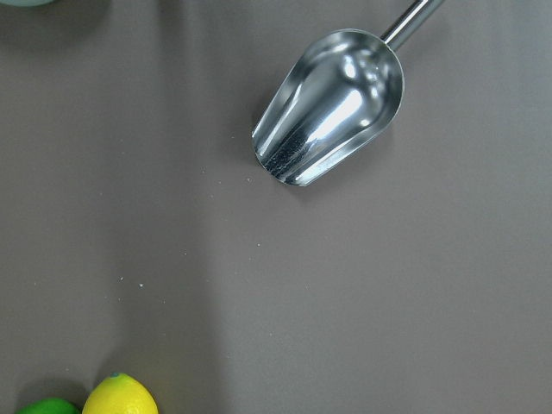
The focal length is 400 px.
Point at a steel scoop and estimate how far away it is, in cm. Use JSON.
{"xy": [332, 103], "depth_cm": 35.5}
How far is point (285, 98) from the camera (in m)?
0.355
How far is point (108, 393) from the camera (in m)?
0.342
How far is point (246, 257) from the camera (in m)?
0.383
